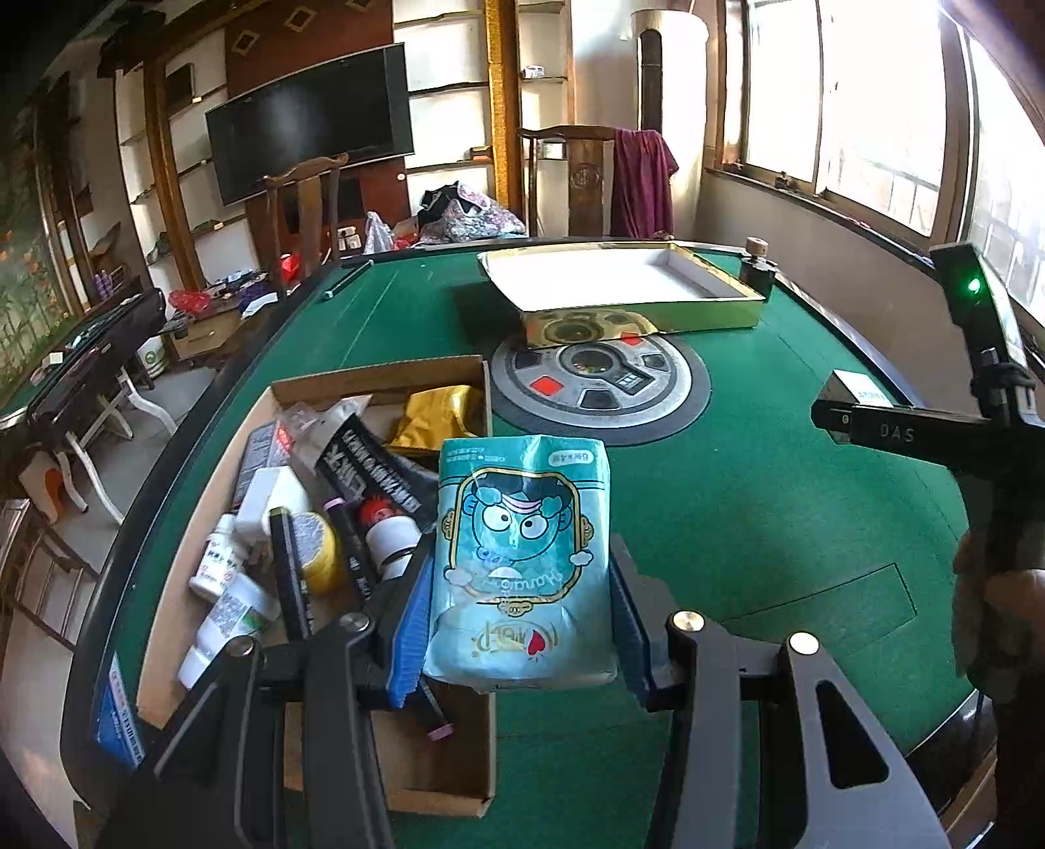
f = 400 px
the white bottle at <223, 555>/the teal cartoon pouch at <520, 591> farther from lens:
The white bottle
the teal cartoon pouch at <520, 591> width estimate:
46 mm
